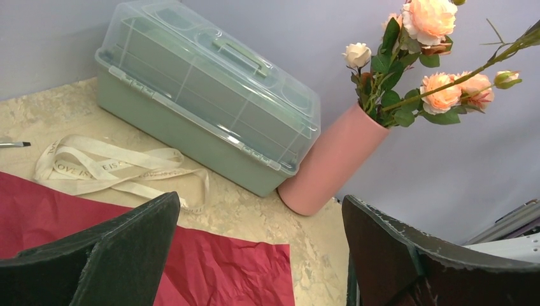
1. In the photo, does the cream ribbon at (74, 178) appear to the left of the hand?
Yes.
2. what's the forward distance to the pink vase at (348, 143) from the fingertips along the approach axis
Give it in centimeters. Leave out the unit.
29.7
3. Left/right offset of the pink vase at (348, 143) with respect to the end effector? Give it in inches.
right: 6.0
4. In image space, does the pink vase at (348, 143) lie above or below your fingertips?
Above.
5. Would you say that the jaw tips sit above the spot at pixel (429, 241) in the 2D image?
Yes.
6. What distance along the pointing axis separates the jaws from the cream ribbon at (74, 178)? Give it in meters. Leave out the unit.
0.168
